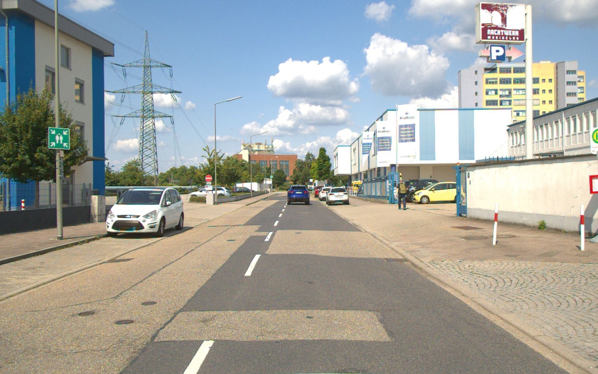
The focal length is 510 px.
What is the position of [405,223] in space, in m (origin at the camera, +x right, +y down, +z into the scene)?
(4.37, 1.40, 20.87)

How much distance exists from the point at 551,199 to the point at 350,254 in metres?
6.66

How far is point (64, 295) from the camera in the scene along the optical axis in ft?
26.7

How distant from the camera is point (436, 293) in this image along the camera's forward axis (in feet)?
26.3

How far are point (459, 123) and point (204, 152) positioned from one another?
32.9 meters

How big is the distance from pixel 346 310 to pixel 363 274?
299cm

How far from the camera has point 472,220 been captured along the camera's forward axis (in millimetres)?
19744

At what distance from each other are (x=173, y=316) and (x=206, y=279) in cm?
262

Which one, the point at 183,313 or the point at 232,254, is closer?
the point at 183,313

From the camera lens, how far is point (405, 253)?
12.7 metres

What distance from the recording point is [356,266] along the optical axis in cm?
1075

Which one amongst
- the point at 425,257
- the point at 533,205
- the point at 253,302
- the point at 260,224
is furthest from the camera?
the point at 260,224

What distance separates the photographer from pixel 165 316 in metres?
6.48

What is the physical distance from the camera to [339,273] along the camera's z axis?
9711 millimetres

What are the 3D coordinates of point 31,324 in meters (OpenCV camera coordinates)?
(-3.33, 1.63, 6.41)

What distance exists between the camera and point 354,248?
13.9 metres

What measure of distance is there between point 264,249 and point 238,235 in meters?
4.63

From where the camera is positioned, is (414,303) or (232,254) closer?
(414,303)

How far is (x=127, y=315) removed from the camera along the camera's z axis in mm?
6507

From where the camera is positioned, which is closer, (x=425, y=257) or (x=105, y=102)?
(x=425, y=257)

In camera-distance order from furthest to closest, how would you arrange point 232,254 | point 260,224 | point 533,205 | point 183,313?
point 260,224
point 533,205
point 232,254
point 183,313

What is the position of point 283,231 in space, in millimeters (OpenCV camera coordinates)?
(-589, 1563, 18966)

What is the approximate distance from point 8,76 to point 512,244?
97.9 ft
